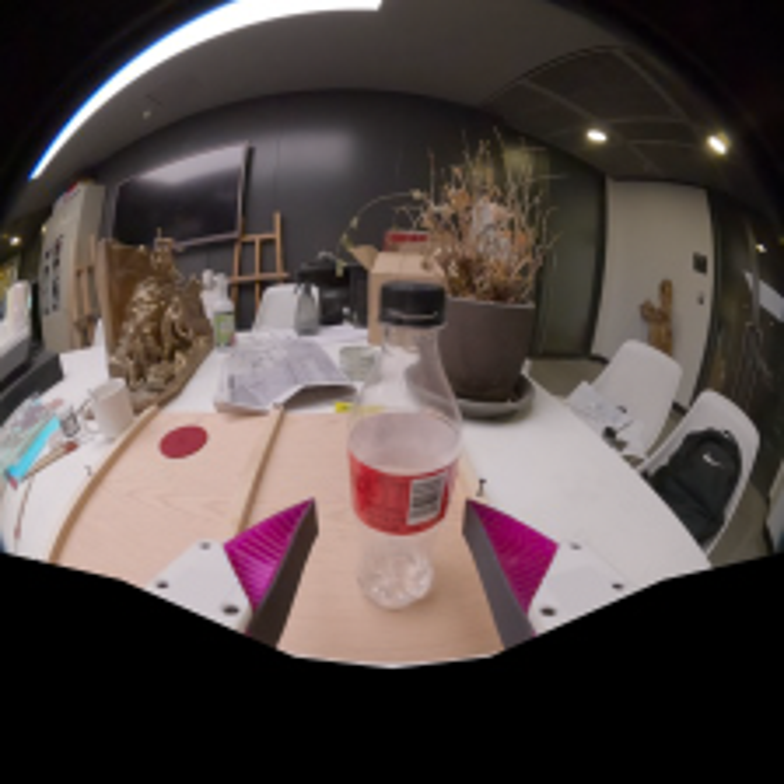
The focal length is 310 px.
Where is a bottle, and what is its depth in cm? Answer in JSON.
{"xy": [404, 425], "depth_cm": 14.1}
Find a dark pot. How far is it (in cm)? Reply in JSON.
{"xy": [484, 348], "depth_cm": 48.1}
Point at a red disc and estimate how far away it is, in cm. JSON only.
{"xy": [183, 442], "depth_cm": 38.9}
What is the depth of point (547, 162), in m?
2.332
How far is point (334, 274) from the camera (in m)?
2.214
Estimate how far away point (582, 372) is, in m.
3.025
